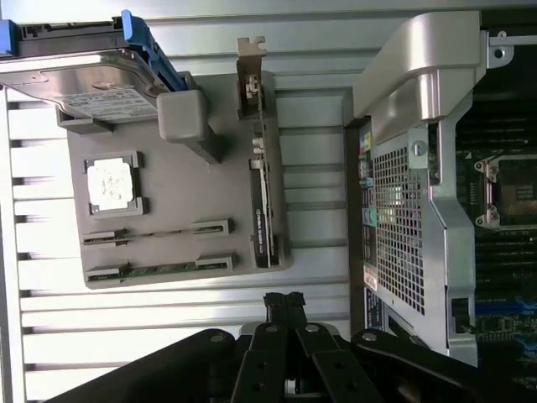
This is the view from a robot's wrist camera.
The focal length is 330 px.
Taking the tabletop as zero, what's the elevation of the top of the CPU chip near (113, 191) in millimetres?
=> ~24 mm
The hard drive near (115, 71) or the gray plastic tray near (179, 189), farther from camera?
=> the gray plastic tray
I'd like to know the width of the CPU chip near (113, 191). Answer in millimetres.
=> ~49 mm
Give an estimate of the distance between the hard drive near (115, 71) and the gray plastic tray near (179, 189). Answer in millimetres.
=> ~145 mm
